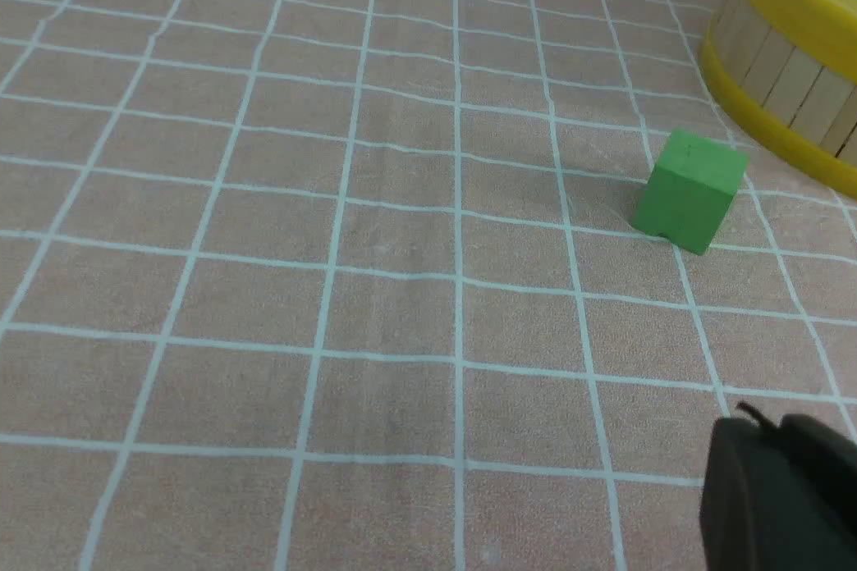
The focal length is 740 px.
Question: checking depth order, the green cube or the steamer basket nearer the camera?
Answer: The green cube is closer to the camera.

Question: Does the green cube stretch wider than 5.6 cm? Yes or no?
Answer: No

